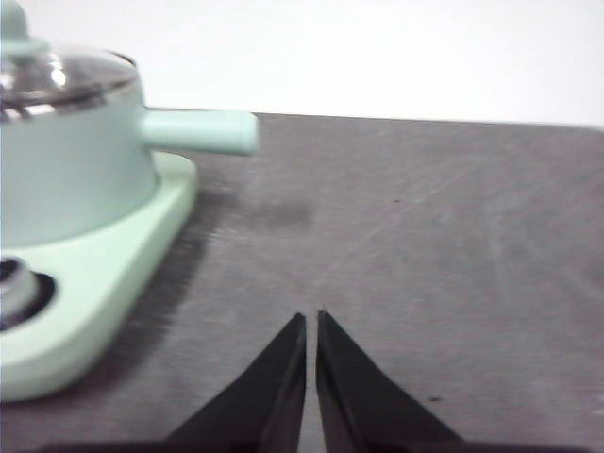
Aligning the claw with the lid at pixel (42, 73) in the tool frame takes 16.1 cm left and 6.5 cm up.
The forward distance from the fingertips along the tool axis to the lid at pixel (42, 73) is 16.8 cm.
